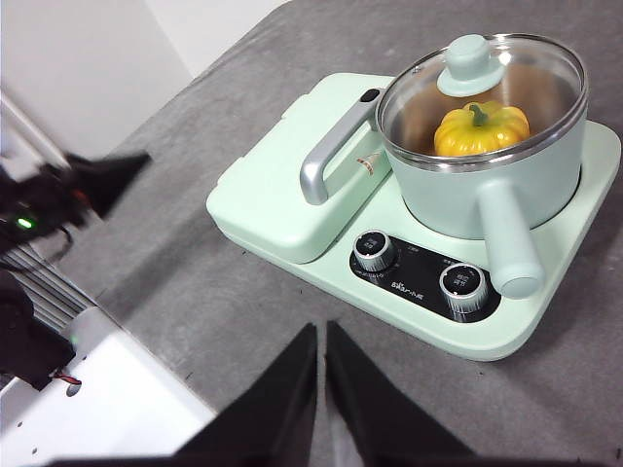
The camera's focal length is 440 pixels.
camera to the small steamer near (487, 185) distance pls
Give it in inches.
12.4 inches
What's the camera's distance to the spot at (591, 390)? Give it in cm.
31.6 centimetres
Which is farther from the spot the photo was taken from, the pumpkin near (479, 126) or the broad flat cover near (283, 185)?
the broad flat cover
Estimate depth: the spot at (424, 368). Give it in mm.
370 millimetres
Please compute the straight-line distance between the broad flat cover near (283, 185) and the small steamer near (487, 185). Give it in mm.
206 millimetres
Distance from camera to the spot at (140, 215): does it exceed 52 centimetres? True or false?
true
